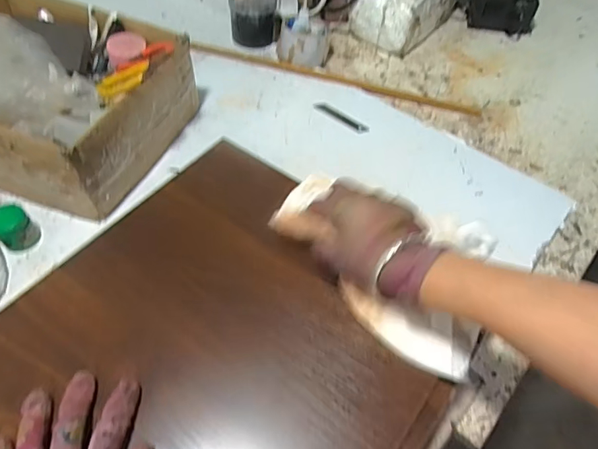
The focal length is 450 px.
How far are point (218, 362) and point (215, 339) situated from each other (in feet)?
0.071

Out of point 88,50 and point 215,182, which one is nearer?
point 215,182

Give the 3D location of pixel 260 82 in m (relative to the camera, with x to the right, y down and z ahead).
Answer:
(-0.064, -0.236, 0.751)

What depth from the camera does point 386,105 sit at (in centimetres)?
74.0

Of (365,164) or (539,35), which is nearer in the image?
(365,164)

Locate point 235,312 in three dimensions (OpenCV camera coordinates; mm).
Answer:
(-58, 81, 415)

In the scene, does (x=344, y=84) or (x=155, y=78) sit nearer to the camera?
(x=155, y=78)

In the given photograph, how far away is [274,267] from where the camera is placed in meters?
0.444

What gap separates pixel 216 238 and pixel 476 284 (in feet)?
0.851

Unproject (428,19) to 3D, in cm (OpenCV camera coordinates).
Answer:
(23.9, -37.8, 83.0)

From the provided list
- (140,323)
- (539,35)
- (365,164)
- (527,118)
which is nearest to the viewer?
(140,323)

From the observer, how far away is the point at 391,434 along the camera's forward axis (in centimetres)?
35.4

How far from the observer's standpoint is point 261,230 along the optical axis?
47.0 cm

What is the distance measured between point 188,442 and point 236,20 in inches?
26.64

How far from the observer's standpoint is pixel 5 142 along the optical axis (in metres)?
0.486

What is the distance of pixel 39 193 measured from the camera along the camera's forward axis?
21.83 inches

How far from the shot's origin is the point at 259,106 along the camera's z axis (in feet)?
2.356

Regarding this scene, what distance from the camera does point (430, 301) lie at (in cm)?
32.9

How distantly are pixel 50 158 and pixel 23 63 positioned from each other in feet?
0.514

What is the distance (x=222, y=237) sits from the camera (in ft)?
1.526

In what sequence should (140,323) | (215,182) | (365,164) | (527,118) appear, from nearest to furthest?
(140,323), (215,182), (365,164), (527,118)

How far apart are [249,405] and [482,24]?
0.857m

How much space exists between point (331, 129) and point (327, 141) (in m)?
0.029
